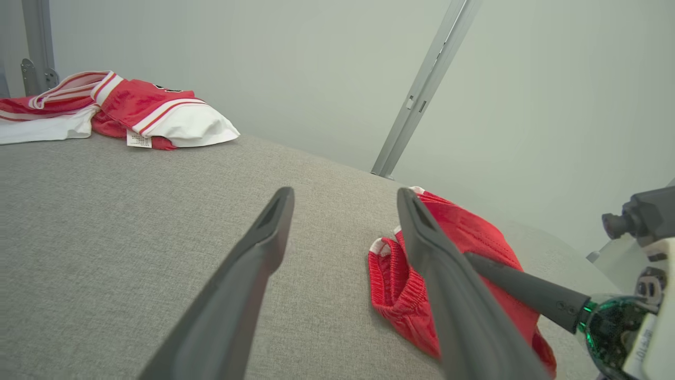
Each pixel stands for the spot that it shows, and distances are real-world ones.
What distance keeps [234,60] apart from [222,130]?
1.046ft

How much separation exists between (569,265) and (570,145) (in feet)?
1.707

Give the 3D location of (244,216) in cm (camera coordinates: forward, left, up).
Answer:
(27.6, 10.0, -3.7)

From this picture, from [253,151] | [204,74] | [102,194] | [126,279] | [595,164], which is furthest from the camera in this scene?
[595,164]

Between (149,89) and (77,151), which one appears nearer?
(77,151)

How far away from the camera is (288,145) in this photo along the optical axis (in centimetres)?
71.1

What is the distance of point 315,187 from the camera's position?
14.59 inches

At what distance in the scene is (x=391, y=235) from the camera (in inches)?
13.37

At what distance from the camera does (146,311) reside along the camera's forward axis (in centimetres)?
17.3

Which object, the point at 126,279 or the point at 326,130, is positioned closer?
the point at 126,279

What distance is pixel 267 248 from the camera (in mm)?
81

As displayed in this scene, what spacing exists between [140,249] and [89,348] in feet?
0.251

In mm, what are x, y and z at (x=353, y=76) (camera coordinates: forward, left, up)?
(644, -39, 263)

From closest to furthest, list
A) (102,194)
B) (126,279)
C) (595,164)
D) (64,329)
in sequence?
1. (64,329)
2. (126,279)
3. (102,194)
4. (595,164)

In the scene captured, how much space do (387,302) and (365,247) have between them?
0.070 m

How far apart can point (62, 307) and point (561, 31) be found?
1.016m

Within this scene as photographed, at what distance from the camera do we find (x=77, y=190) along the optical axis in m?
0.226

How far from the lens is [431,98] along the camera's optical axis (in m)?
0.690

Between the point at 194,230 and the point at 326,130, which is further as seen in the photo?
the point at 326,130

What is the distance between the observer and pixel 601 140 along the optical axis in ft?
2.562

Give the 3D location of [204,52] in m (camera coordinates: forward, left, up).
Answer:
(0.592, 0.312, 0.303)

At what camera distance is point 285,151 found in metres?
0.443

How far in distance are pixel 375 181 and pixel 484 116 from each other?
0.477m
